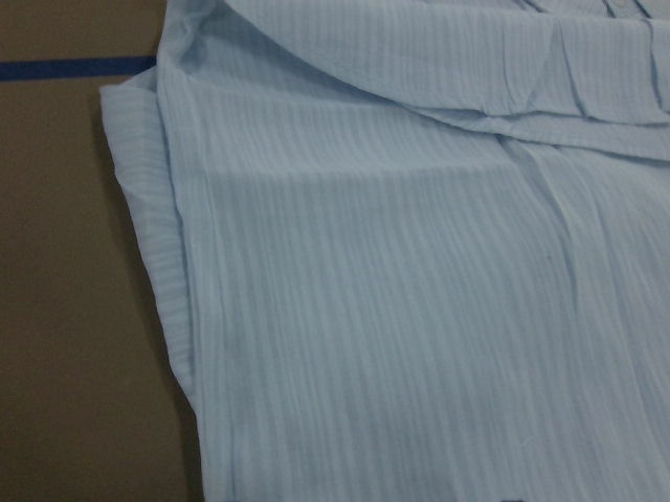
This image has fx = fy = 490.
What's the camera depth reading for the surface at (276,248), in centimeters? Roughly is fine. About 19 centimetres from the camera.
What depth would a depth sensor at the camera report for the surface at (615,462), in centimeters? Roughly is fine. Roughly 19 centimetres.
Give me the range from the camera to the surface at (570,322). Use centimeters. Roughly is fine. 21 centimetres.
